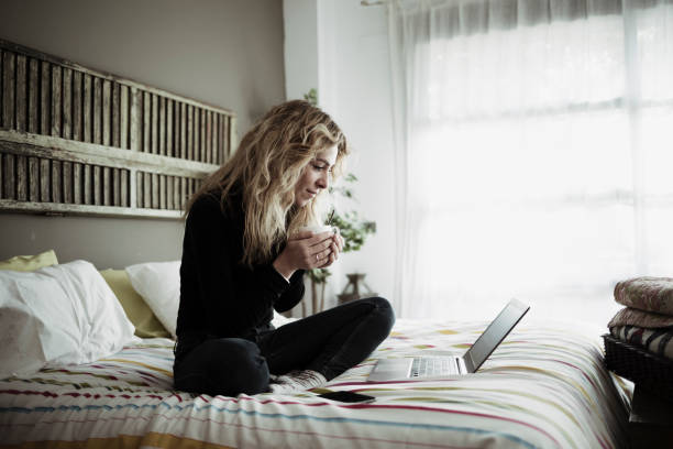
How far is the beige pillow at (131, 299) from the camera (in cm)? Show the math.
Edge pixels: (107, 269), (155, 337)
Physical span across the line of sight ≈ 32.6 cm
Span in the image = √((155 − 107)² + (337 − 269)²) = 83 px
Focal length ≈ 540 px
Depth = focal length × physical span / span in the image = 540 × 32.6 / 83 = 212.1 cm
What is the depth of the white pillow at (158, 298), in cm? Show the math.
Edge pixels: (174, 260), (174, 337)
Physical span across the line of sight ≈ 29.6 cm
Span in the image = 337 − 260 = 77 px
Depth = focal length × physical span / span in the image = 540 × 29.6 / 77 = 207.6 cm
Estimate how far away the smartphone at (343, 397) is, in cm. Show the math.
Edge pixels: (319, 396), (374, 397)
Physical span across the line of sight ≈ 10.9 cm
Span in the image = √((374 − 319)² + (397 − 396)²) = 55 px
Depth = focal length × physical span / span in the image = 540 × 10.9 / 55 = 107.0 cm
